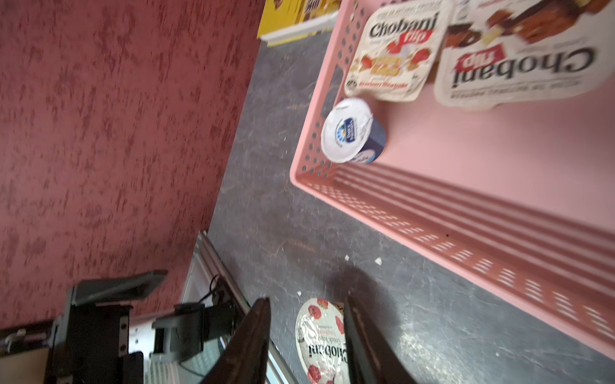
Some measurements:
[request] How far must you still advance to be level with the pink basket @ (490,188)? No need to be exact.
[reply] Close to 13 centimeters.
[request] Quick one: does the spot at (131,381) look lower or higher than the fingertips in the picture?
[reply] In the picture, the spot at (131,381) appears lower than the fingertips.
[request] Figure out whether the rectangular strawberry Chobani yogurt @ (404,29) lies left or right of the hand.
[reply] Right, I think.
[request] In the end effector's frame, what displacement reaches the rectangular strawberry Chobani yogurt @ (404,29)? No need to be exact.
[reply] You'd move 11 centimeters to the right, 13 centimeters up and 24 centimeters forward.
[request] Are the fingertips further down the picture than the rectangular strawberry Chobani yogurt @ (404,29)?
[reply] Yes.
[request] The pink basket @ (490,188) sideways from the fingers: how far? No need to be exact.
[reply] Something like 18 centimeters to the right.
